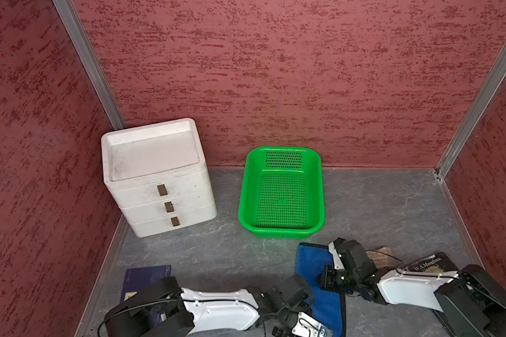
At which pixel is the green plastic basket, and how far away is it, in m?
(282, 190), 1.152 m
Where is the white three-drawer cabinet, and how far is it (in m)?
(157, 173), 0.880 m
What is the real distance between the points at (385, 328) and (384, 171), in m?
0.602
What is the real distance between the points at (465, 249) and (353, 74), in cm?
66.1
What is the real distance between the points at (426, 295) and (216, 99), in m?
0.825
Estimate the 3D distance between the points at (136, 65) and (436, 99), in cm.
95.0
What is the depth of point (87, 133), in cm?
93.5
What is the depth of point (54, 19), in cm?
79.2
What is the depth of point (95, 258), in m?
0.986
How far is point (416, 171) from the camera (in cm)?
123.5
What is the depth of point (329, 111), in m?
1.065
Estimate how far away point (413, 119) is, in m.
1.098
